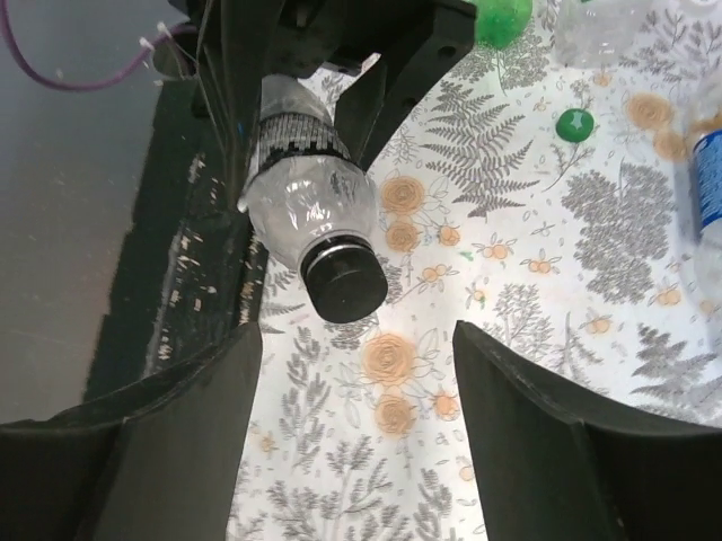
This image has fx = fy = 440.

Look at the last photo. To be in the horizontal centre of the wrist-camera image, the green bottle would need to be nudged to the left.
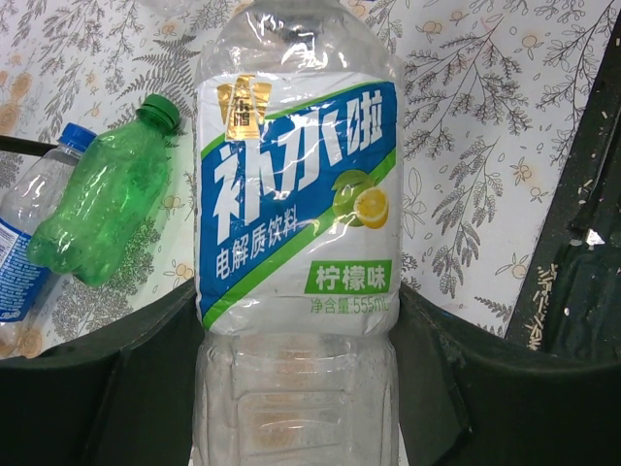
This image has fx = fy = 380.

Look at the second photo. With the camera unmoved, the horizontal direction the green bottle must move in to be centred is right.
